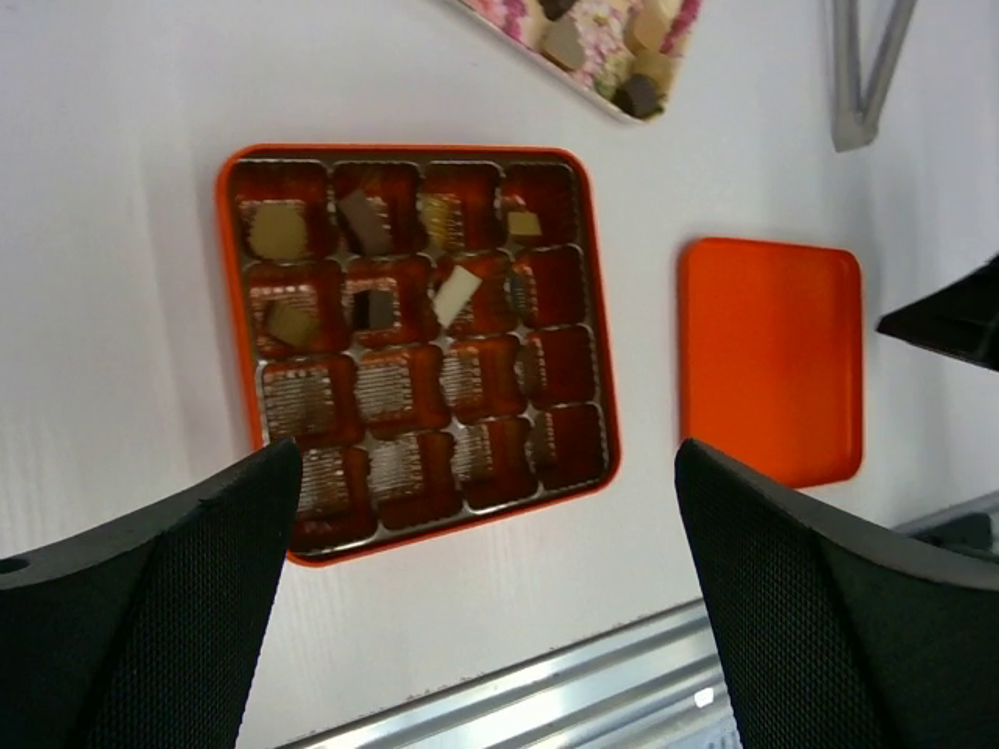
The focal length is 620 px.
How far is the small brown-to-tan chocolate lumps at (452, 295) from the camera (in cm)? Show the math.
Real size ≈ 2.9 cm
Edges: (437, 315), (470, 273)
Size in the image = √((470 − 437)² + (315 − 273)²) = 53 px
Depth = focal length × real size / size in the image = 620 × 2.9 / 53 = 33.9 cm
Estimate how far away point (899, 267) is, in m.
0.53
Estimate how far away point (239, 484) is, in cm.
11.2
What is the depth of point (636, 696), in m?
0.41
